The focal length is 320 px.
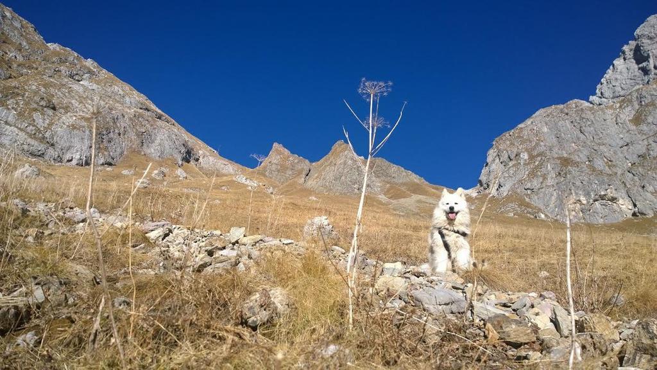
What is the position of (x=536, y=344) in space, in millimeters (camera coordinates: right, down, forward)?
(2164, 1663, 3340)

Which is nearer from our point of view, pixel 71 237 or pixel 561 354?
pixel 561 354

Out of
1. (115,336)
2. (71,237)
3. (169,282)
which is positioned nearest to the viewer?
(115,336)

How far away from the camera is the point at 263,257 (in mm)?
5270

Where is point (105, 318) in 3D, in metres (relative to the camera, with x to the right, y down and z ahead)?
(-2.03, 1.22, 2.92)

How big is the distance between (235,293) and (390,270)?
3891mm

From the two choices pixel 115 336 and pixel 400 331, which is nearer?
pixel 115 336

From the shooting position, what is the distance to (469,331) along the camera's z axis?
343 cm

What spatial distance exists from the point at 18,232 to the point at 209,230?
14.8 feet

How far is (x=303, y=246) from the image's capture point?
5.64 metres

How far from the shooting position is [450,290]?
454cm

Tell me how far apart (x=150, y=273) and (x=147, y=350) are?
5.94 ft

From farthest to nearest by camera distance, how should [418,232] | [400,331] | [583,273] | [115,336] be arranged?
[418,232], [583,273], [400,331], [115,336]

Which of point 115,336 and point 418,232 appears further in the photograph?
point 418,232

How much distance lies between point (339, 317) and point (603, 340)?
9.11 feet

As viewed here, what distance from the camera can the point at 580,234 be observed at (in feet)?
76.7

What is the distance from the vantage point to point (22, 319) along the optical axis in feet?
10.1

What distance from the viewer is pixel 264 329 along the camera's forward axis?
10.6ft

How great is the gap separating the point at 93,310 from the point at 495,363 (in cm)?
373

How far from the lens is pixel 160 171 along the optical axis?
71750mm

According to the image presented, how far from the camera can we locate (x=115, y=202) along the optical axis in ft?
42.0

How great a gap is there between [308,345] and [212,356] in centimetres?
78

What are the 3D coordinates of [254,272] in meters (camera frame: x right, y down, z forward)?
(-1.05, 1.25, 4.56)
